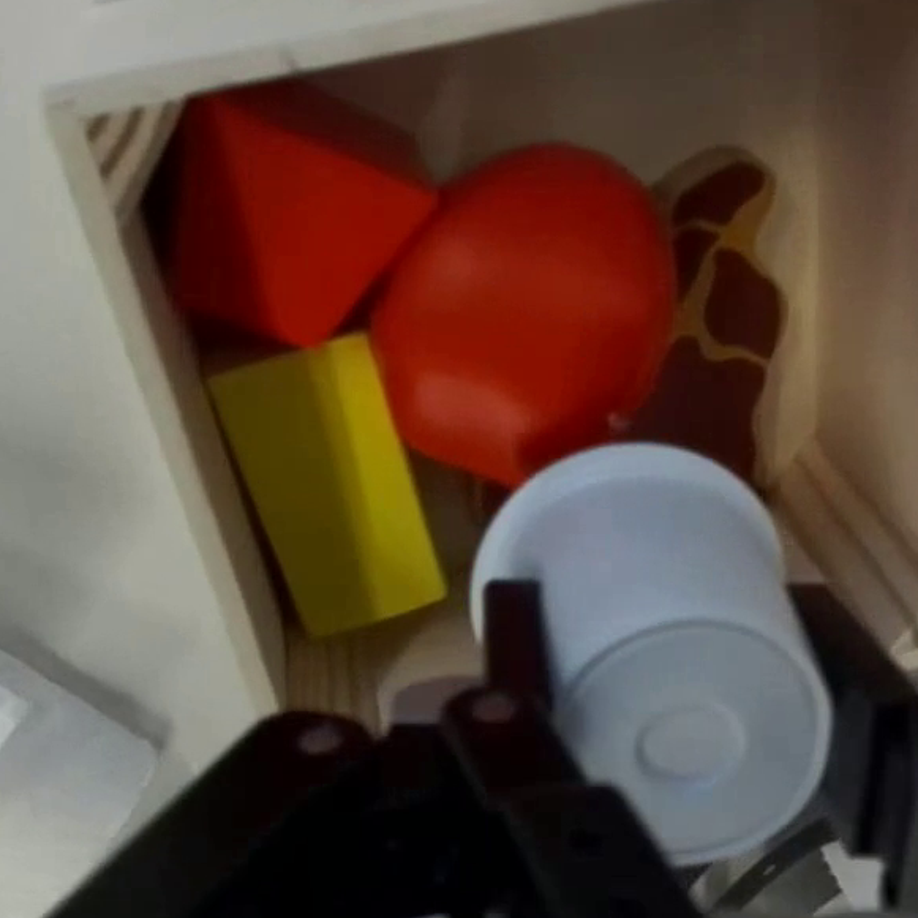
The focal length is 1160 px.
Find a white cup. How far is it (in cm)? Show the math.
Location: (634, 526)
Edge pixels: (545, 471), (805, 805)
Apparent size = √((805 − 545)² + (805 − 471)²) = 423 px
Actual size ≈ 5.9 cm
Distance from the camera = focal length × actual size ÷ apparent size = 1160 × 5.9 ÷ 423 = 16.2 cm
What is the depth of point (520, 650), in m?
0.143
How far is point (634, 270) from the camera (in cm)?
19.2
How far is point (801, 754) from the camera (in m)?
0.147
